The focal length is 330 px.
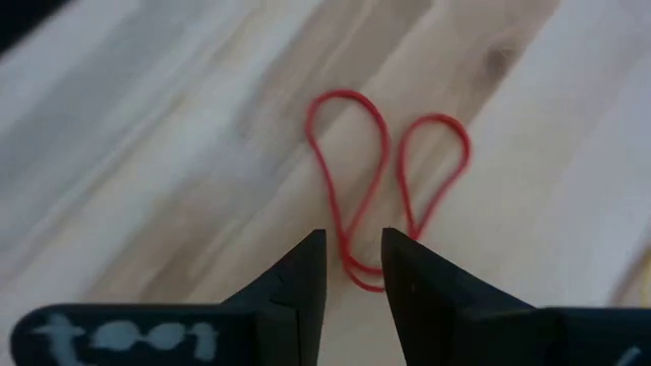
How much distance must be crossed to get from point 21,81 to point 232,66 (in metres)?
0.076

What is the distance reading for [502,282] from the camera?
0.133m

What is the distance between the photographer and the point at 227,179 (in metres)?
0.125

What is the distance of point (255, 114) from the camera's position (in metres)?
0.128

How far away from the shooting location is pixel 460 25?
0.141 meters

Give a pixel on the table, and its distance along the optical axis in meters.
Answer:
(153, 153), 0.123 meters

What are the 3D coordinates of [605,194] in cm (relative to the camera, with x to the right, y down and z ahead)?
(12.1, 0.3, 14.1)

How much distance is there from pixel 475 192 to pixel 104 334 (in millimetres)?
132

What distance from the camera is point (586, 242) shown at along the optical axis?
0.453ft

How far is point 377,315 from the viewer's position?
0.414 feet

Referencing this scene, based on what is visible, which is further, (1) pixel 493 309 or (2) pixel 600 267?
(2) pixel 600 267

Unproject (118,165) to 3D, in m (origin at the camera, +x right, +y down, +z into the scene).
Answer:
(-0.078, -0.008, 0.121)

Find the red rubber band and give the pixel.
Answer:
[380,166]

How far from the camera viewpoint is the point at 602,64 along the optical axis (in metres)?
0.147

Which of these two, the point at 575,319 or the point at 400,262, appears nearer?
the point at 575,319

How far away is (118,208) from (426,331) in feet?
0.367

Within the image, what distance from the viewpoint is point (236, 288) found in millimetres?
122

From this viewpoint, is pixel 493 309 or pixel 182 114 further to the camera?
pixel 182 114

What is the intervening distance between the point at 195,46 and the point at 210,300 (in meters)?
0.098
